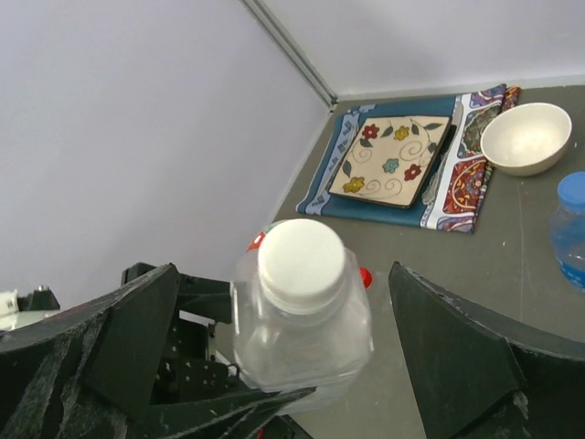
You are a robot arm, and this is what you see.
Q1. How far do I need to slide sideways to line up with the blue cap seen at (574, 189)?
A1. Right 0.25 m

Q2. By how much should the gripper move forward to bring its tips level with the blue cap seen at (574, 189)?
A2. Approximately 0.14 m

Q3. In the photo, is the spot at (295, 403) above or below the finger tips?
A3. Below

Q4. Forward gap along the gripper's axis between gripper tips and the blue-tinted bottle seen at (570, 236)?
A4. Approximately 0.13 m

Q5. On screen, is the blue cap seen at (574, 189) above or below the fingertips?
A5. Above

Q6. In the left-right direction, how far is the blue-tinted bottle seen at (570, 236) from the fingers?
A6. Right 0.27 m

